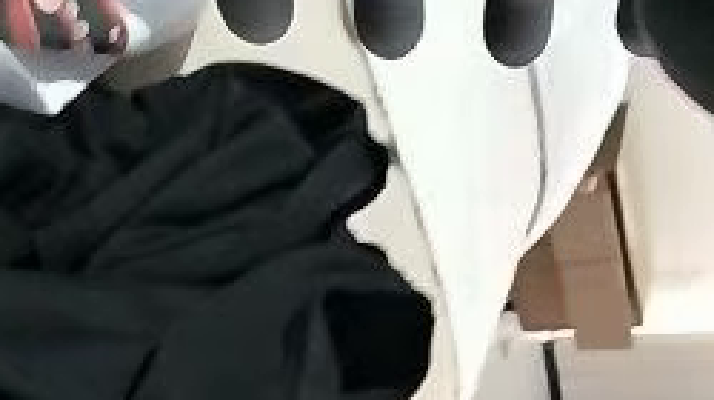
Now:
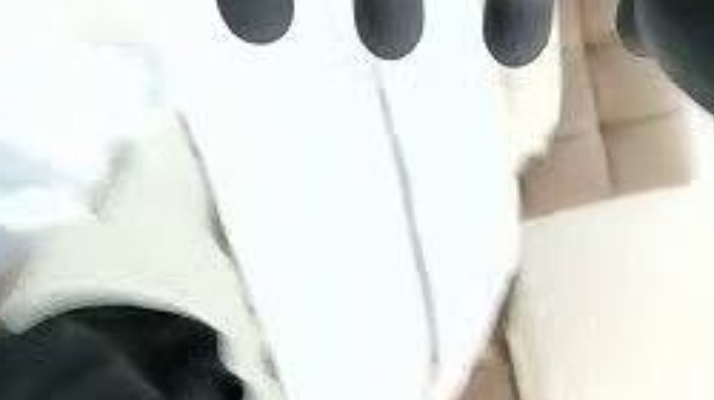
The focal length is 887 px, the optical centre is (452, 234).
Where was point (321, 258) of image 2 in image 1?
[448, 59]
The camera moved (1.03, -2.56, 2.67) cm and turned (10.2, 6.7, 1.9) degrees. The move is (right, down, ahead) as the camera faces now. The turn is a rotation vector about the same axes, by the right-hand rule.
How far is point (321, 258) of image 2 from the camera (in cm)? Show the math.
In image 1: (448, 59)
Lens distortion: small
Corrected for the turn = (448, 59) rotated by (-10.2, -6.7, -1.9) degrees = (341, 221)
Shift in y = 221 - 258 = -37 px
Pixels from centre = 221 - 234 = -13 px
Depth = (focal length × move down - pixels from centre × move ahead) / shift = (887 × (-2.56) - (-13) × 2.67) / (-37) = (-2270.72 - (-34.71)) / (-37) = -2236.01 / (-37) = 60.4 cm
